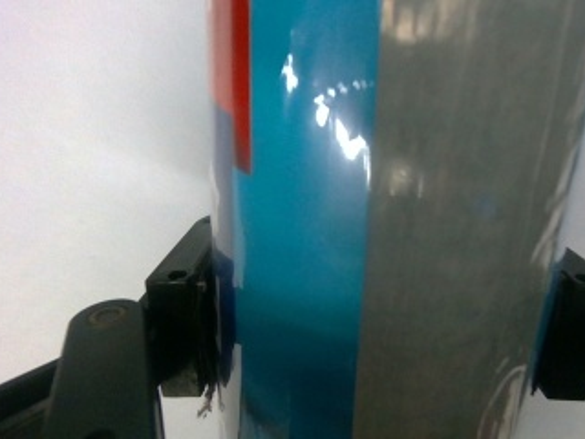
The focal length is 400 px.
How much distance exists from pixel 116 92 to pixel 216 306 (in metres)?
0.102

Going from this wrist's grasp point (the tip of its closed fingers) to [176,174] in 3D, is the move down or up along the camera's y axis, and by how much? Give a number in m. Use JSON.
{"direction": "up", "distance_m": 0.022}

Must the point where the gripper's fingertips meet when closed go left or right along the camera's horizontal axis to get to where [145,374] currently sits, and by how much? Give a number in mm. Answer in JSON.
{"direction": "left", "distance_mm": 37}

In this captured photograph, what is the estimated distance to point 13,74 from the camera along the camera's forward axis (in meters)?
0.149

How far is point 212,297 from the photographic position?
78mm

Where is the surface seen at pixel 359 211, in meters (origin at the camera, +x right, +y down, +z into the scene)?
(0.010, -0.001, 0.057)

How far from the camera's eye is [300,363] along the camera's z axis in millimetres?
63

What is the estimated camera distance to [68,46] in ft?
0.476

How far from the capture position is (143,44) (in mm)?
141

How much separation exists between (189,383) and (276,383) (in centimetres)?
2.1

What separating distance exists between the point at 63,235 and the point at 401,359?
0.139 m

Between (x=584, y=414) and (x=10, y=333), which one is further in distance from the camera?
(x=10, y=333)

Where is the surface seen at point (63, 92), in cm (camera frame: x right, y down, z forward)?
(-8.2, -4.5, 14.7)

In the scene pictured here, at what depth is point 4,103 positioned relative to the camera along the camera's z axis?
15.1 centimetres

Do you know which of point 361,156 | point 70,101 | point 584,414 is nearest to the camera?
point 361,156

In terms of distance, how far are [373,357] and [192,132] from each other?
10.7 centimetres

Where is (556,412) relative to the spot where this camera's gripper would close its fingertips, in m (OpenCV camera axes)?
(0.073, 0.059, 0.016)

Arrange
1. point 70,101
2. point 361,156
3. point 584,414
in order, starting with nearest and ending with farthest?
point 361,156, point 584,414, point 70,101

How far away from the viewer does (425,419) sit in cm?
6.0

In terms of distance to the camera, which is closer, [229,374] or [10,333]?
[229,374]

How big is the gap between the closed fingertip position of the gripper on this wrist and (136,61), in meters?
0.098

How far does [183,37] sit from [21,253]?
0.101 m

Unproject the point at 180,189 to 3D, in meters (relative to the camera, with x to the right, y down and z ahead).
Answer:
(-0.040, -0.011, 0.144)

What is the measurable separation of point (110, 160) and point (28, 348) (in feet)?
0.267

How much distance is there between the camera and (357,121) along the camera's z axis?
5.5 centimetres

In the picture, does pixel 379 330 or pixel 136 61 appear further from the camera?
pixel 136 61

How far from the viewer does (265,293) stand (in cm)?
6.3
